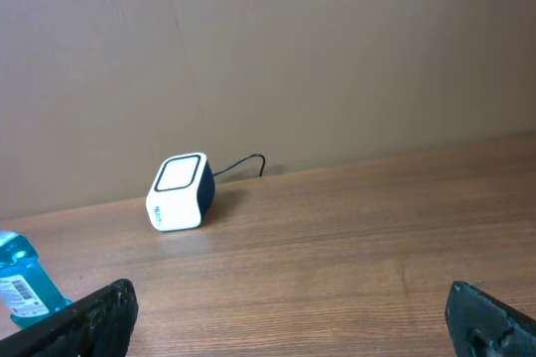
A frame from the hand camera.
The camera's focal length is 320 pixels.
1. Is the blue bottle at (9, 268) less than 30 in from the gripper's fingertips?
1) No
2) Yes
2)
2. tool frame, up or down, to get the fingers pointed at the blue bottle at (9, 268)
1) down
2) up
1)
